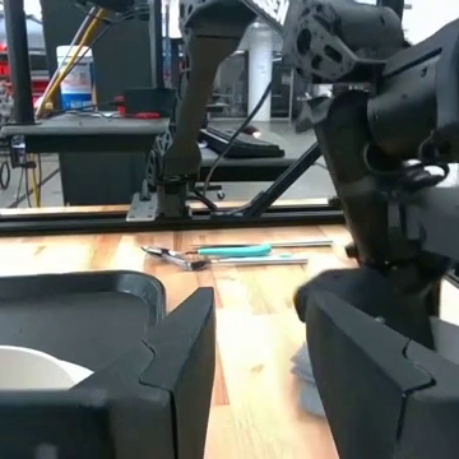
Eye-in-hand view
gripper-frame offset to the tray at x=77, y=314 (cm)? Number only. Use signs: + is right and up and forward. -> -17.6, -18.7, 30.5
